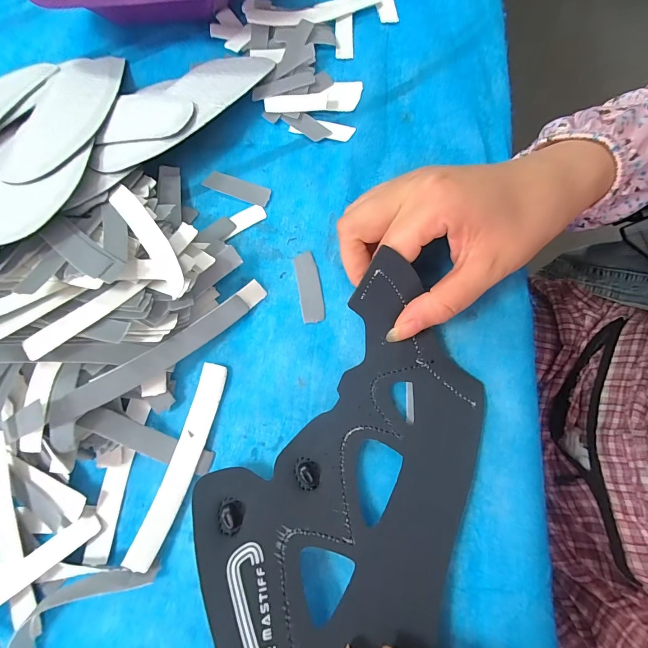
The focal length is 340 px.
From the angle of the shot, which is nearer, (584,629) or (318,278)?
(318,278)

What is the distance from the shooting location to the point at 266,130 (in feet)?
0.810

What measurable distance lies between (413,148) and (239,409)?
20.8cm

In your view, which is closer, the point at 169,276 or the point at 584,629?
the point at 169,276

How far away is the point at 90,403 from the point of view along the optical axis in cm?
17.4

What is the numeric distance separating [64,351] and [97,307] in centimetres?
2.8

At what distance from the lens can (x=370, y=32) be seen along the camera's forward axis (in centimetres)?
26.4

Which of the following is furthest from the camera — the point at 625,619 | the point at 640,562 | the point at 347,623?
the point at 625,619

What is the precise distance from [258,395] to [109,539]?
0.344 ft

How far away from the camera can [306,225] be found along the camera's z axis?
0.739 ft

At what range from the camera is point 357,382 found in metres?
0.191

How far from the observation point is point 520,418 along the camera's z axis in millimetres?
184

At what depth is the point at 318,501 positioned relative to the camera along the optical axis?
0.176 metres

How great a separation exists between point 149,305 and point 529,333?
214 millimetres

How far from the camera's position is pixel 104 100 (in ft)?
0.764

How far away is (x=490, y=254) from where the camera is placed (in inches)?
6.74

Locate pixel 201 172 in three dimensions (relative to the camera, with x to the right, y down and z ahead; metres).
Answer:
(-0.086, -0.106, 0.238)

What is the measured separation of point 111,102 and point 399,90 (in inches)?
7.93

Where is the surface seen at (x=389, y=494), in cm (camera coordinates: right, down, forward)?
(3.4, 8.9, 17.8)

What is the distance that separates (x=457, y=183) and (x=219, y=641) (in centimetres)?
23.3

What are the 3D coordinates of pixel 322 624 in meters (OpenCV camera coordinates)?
(-0.001, 0.134, 0.153)

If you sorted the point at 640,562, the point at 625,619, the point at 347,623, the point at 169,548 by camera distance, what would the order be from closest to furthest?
the point at 347,623
the point at 169,548
the point at 640,562
the point at 625,619

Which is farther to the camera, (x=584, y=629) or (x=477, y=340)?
(x=584, y=629)
